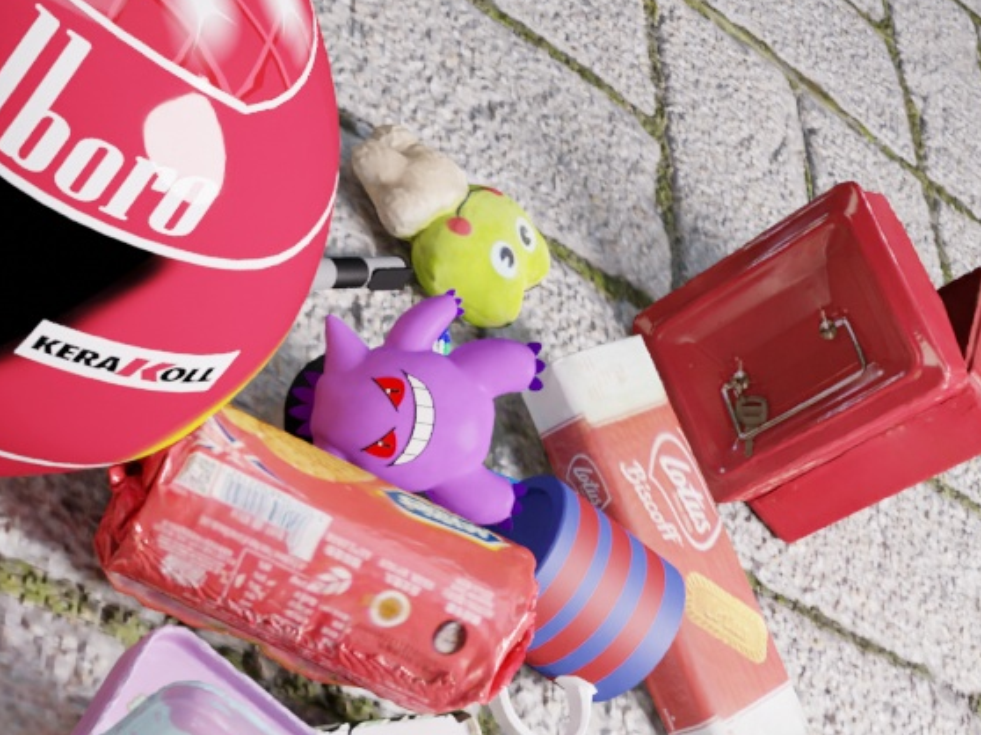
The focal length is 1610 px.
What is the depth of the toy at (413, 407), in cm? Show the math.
Opposite edges: (289, 389), (515, 504)
Physical size ≈ 10.1 cm
Size in the image = √((515 - 289)² + (504 - 389)²) = 254 px
Distance from the camera = focal length · physical size / size in the image = 1610 · 10.1 / 254 = 64.0 cm
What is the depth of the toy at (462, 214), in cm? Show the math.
Opposite edges: (350, 150), (543, 280)
Physical size ≈ 11.7 cm
Size in the image = √((543 - 350)² + (280 - 150)²) = 233 px
Distance from the camera = focal length · physical size / size in the image = 1610 · 11.7 / 233 = 80.8 cm
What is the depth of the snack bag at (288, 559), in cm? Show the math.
Opposite edges: (109, 472), (523, 659)
Physical size ≈ 17.0 cm
Size in the image = √((523 - 109)² + (659 - 472)²) = 454 px
Distance from the camera = focal length · physical size / size in the image = 1610 · 17.0 / 454 = 60.3 cm
